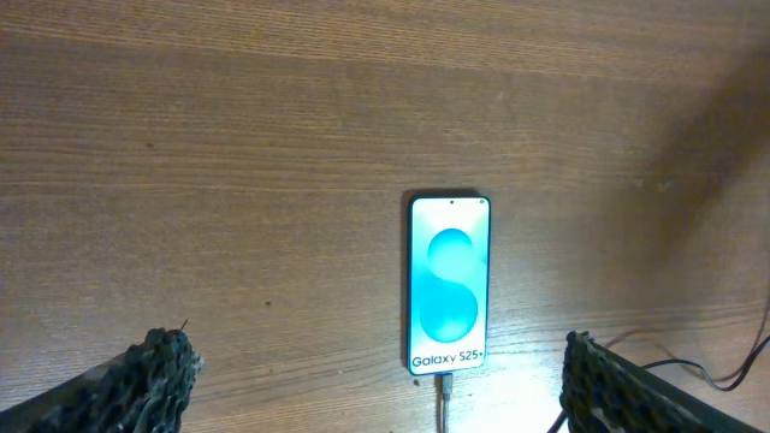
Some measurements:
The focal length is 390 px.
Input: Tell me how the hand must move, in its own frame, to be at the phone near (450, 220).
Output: 2.2 in right / 3.1 in down / 9.1 in forward.
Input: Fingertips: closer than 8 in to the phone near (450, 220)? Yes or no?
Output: No.
